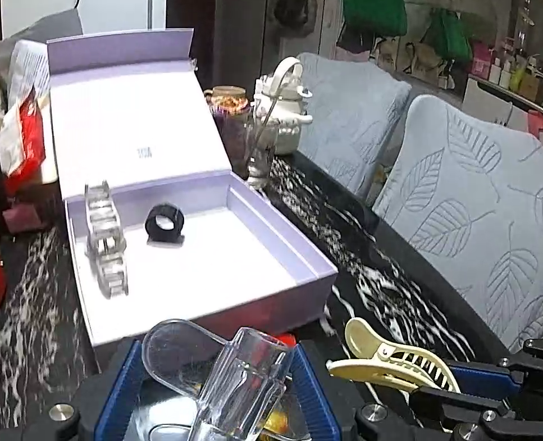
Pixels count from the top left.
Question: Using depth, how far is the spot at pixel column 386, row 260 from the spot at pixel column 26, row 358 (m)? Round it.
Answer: 0.43m

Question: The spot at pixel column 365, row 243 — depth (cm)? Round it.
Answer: 47cm

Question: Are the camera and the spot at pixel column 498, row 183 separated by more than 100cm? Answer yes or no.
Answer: no

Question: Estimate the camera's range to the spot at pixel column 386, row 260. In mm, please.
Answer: 443mm

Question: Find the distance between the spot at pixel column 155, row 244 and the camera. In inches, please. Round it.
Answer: 15in

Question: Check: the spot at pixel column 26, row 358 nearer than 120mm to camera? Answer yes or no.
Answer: no

